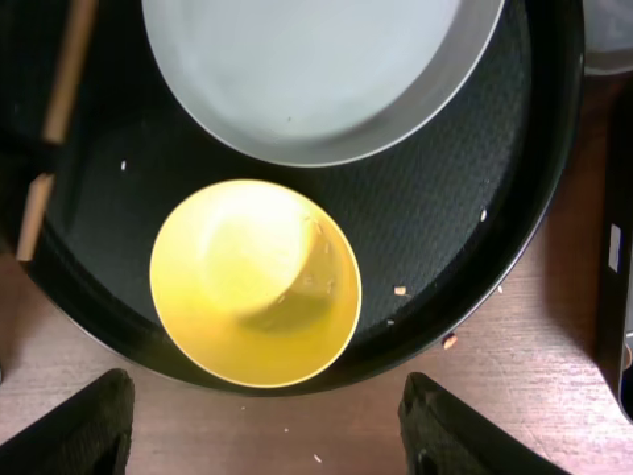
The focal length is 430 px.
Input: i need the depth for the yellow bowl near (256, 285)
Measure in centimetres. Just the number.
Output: 28.5
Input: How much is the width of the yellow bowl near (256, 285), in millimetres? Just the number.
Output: 125
